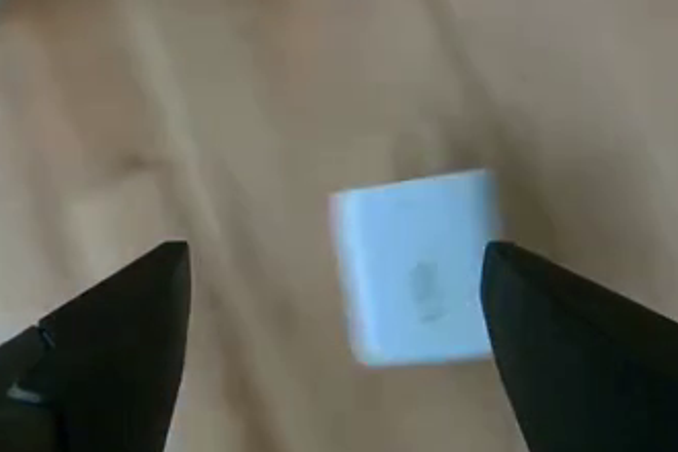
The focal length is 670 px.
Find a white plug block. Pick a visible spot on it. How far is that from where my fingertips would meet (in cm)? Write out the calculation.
Where the fingertips would meet: at (352, 278), depth ≈ 11.0 cm
White plug block: at (416, 229), depth ≈ 16.3 cm
Forward = object depth - fingertip depth = 16.3 - 11.0 = 5.3 cm
Right of the fingertips ≈ 2.1 cm
Down from the fingertips ≈ -0.3 cm
Distance = √(forward² + right² + down²) = √(5.3² + 2.1² + (-0.3)²) = 5.7 cm
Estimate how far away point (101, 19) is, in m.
0.223
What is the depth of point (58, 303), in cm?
22.3
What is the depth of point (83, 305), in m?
0.081
